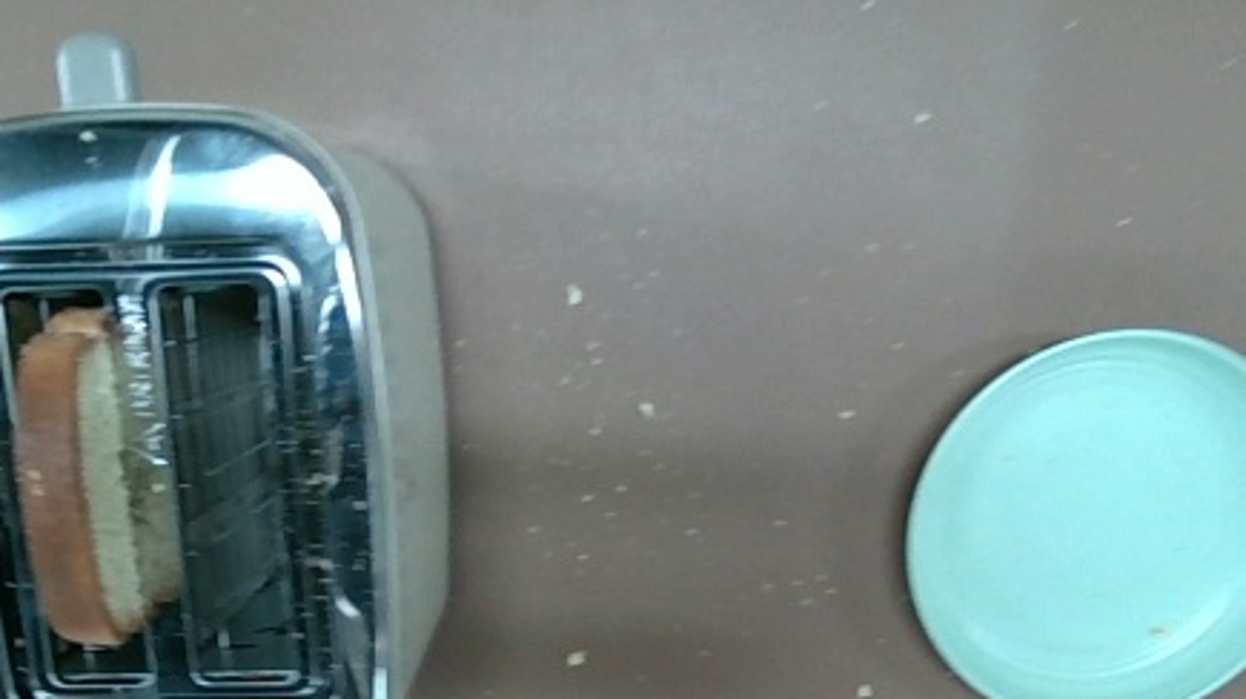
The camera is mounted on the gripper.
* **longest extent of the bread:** 10.9 cm
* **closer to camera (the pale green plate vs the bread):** the bread
